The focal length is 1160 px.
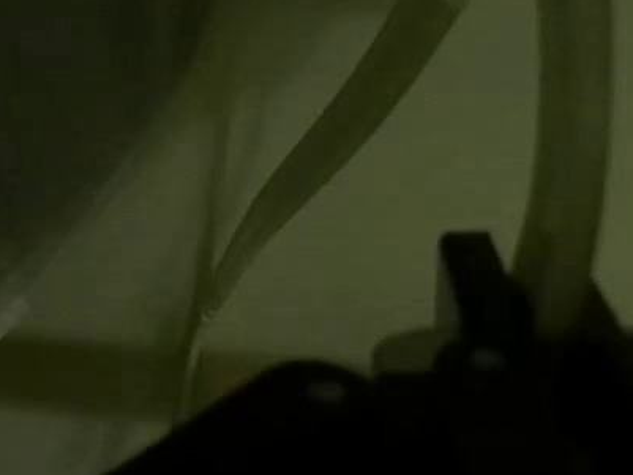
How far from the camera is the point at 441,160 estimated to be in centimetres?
44.8

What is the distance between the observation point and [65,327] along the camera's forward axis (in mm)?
506

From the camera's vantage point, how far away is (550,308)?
0.491ft

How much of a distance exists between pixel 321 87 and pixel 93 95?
0.328ft

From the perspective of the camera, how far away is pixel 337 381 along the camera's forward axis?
0.399 ft

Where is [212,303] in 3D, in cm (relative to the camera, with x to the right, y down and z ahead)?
(-4.4, 2.7, 48.6)

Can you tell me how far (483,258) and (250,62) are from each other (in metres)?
0.311

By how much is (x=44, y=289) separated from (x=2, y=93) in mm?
180

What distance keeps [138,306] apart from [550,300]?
361 mm

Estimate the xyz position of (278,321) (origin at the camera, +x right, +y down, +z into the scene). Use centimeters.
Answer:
(-1.6, 3.4, 48.0)

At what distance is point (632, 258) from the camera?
438 mm

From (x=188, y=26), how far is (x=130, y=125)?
4.7cm

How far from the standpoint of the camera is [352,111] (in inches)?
17.79

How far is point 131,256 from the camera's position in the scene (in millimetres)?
490

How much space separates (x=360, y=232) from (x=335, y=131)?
0.137ft

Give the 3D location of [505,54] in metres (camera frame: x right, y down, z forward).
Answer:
(0.071, -0.069, 0.432)

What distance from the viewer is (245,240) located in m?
0.476

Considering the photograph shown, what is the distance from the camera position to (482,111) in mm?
440
